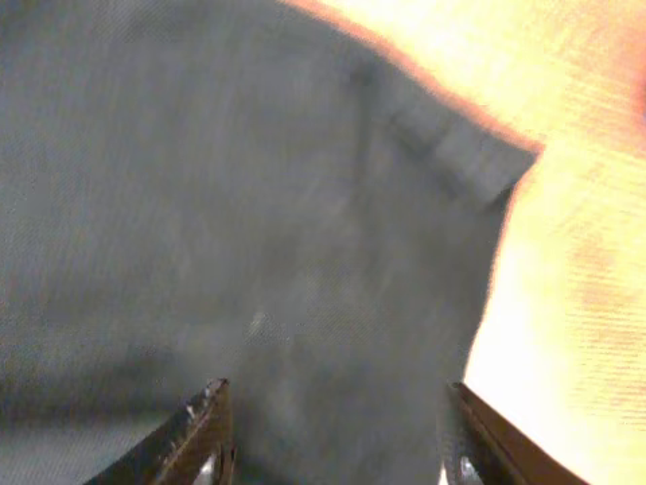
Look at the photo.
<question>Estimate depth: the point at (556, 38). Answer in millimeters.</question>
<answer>About 161 millimeters.</answer>
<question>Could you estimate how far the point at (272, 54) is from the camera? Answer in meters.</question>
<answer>About 0.136 meters.</answer>
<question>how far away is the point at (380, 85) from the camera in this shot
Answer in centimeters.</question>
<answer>About 14.4 centimeters.</answer>
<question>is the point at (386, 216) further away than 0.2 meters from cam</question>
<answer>Nope.</answer>
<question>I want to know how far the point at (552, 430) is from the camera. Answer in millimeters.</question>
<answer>About 158 millimeters.</answer>
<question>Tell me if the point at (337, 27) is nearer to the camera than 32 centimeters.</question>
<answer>Yep.</answer>
